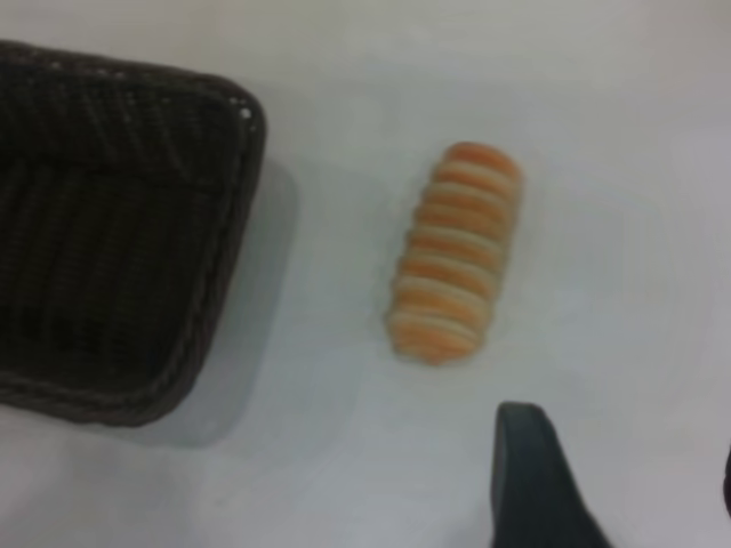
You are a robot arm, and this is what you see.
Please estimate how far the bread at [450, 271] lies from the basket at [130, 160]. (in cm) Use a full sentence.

As the crow flies, the bread at [450, 271] to the basket at [130, 160] is 23 centimetres.

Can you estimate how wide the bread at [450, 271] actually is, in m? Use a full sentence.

The true width of the bread at [450, 271] is 0.06 metres.

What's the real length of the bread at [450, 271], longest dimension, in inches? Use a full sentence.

Tip to tip, the bread at [450, 271] measures about 6 inches.

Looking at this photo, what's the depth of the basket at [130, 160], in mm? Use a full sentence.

The basket at [130, 160] has a depth from the camera of 467 millimetres.

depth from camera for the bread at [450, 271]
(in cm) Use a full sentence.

The bread at [450, 271] appears at a camera distance of 41 centimetres.

